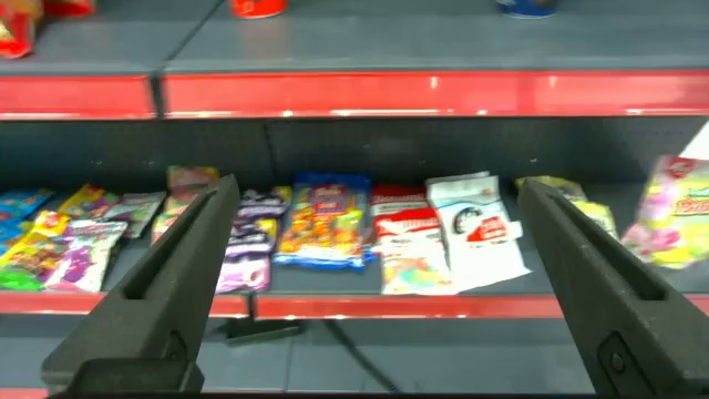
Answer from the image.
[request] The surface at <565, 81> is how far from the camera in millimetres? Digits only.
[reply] 331
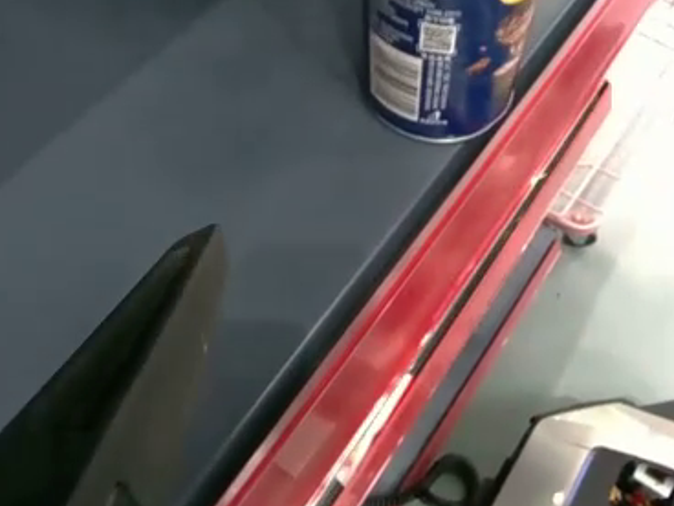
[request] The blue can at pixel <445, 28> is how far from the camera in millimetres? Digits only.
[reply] 207
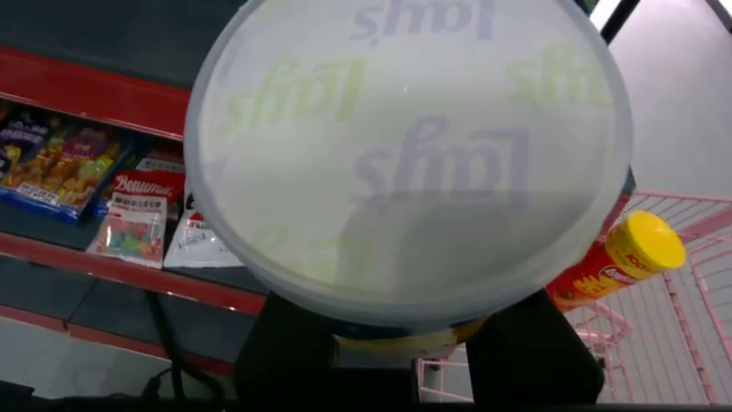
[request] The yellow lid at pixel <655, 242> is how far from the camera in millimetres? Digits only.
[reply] 399
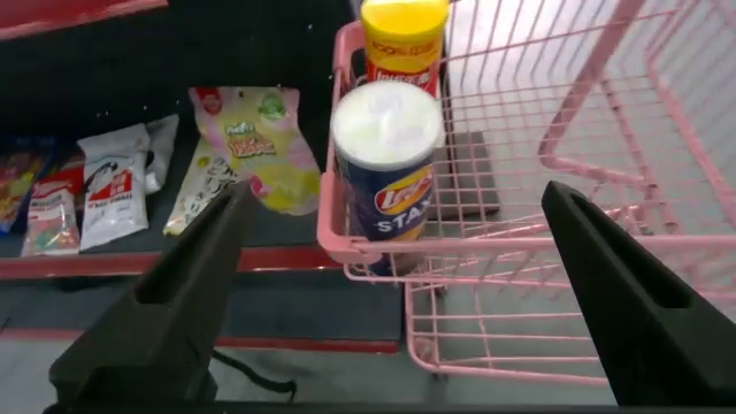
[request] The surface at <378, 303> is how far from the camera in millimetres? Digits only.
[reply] 913
